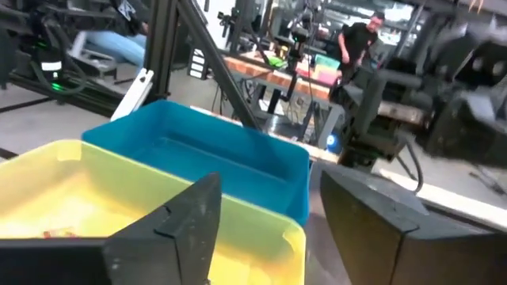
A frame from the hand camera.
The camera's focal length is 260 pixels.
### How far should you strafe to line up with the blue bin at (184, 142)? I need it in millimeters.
127 millimeters left

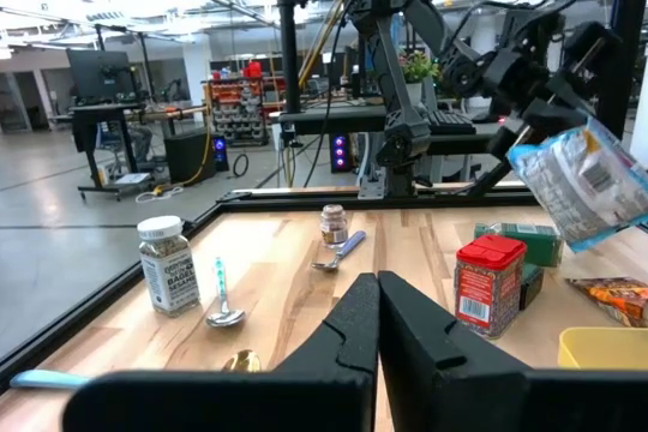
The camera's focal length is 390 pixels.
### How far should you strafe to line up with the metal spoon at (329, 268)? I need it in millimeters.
25 millimeters left

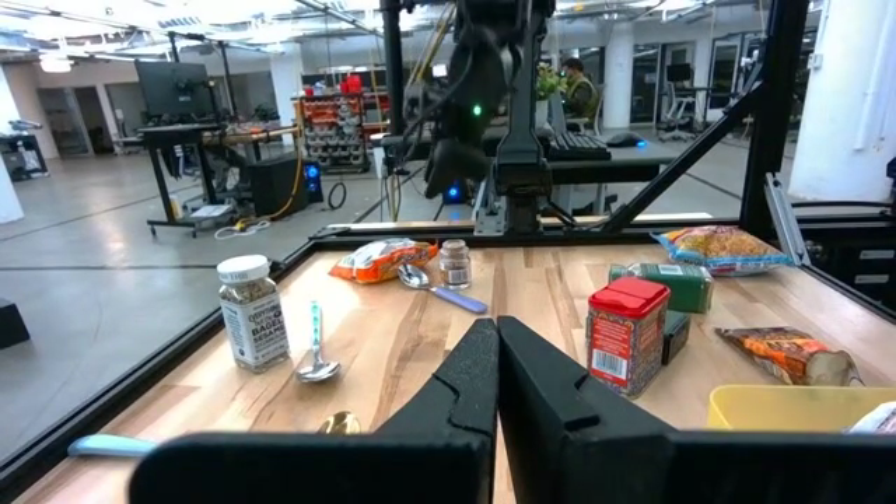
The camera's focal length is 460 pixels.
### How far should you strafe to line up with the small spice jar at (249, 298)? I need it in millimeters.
202 millimeters left

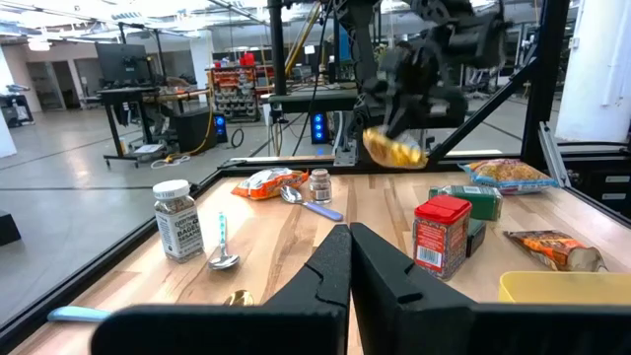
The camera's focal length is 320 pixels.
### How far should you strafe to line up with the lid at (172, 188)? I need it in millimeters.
206 millimeters left

